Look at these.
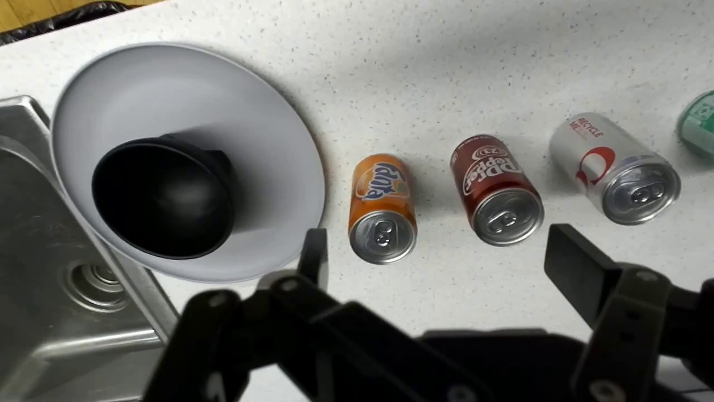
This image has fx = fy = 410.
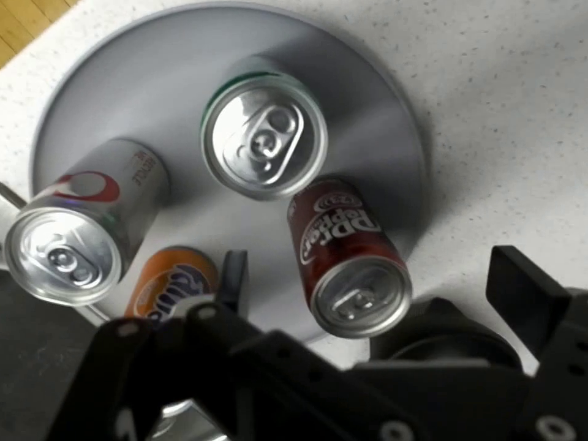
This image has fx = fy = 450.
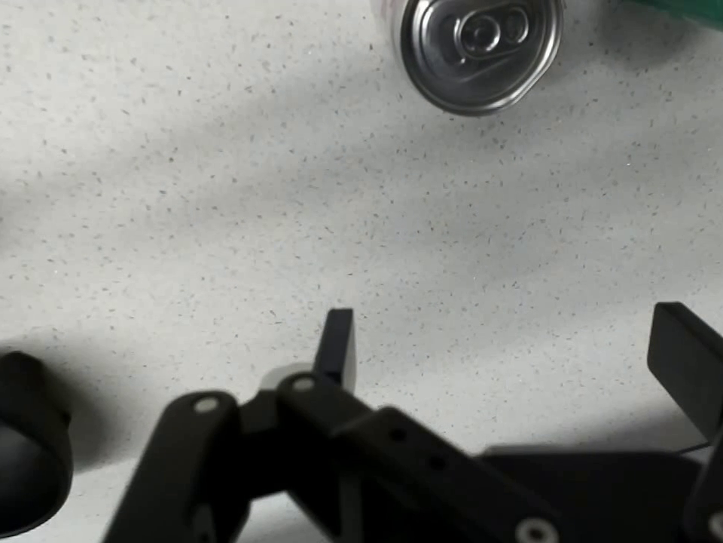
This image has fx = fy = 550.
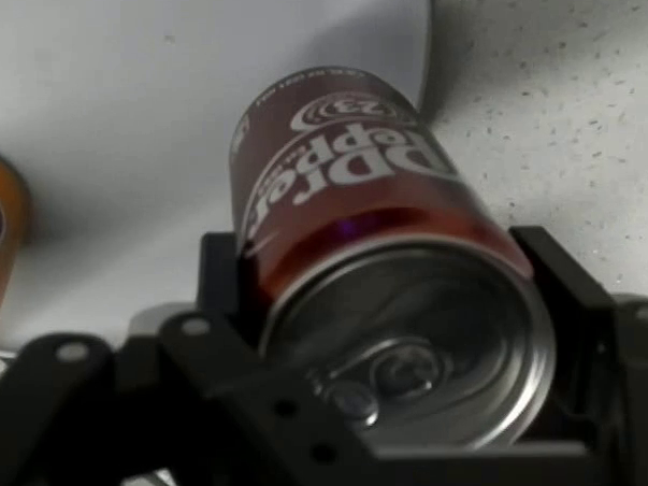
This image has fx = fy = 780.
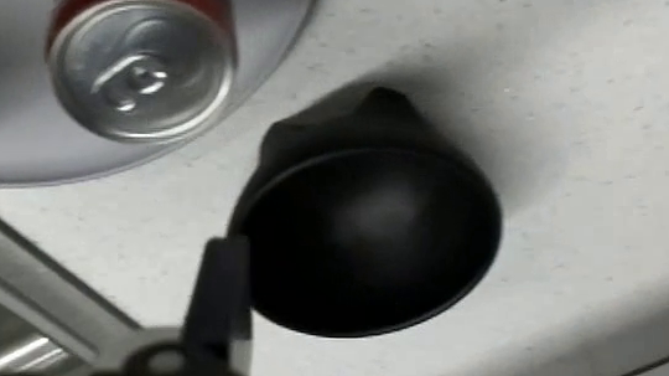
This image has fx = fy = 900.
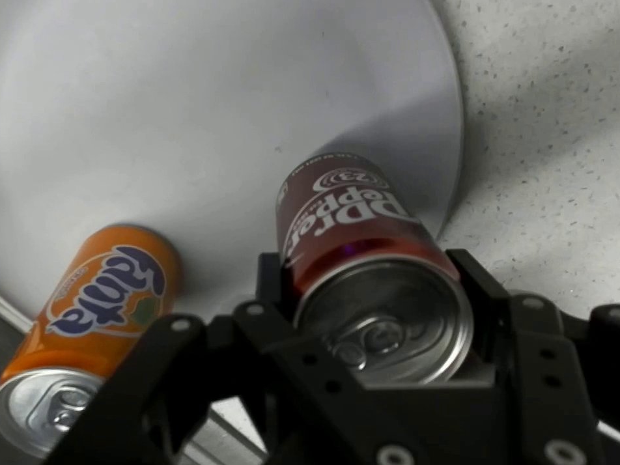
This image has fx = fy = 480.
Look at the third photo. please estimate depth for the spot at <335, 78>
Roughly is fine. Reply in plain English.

Looks like 11 inches.

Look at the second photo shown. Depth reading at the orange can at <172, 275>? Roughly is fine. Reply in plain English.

Around 12 inches.

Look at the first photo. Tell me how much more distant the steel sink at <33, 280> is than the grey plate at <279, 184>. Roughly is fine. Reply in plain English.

by 10 inches

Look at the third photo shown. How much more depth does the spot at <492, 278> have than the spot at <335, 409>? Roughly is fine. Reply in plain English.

Around 10 inches deeper.

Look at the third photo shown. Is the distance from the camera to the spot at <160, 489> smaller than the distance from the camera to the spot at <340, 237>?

Yep.

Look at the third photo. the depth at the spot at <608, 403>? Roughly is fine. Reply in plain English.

17 inches.

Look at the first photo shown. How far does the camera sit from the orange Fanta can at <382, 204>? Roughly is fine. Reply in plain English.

Its depth is about 13 inches.

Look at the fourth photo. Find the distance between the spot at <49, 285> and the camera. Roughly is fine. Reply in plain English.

Estimated at 13 inches.

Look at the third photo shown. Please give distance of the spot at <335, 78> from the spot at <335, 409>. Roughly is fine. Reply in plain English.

roughly 9 inches

